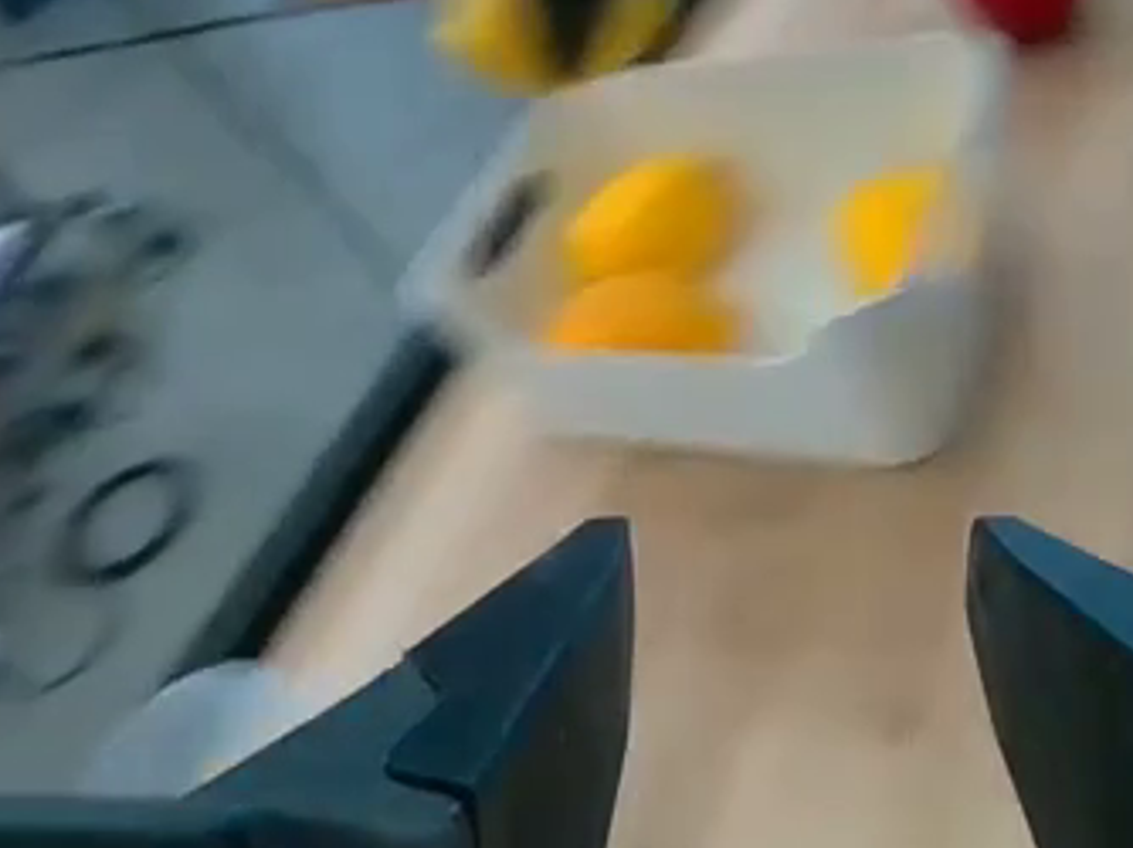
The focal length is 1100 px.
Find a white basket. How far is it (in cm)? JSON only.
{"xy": [846, 381], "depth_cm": 33.3}
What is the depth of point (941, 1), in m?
0.56
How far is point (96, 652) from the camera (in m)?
1.79
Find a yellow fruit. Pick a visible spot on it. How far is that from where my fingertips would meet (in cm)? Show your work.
Where the fingertips would meet: pixel (803, 586), depth ~ 11.0 cm
Yellow fruit: pixel (642, 313), depth ~ 39.5 cm
Forward = object depth - fingertip depth = 39.5 - 11.0 = 28.5 cm
Right of the fingertips ~ -3.1 cm
Down from the fingertips ~ -4.8 cm
Straight-line distance = sqrt(forward**2 + right**2 + down**2) = sqrt(28.5**2 + (-3.1)**2 + (-4.8)**2) = 29.1 cm
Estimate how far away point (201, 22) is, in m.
3.82
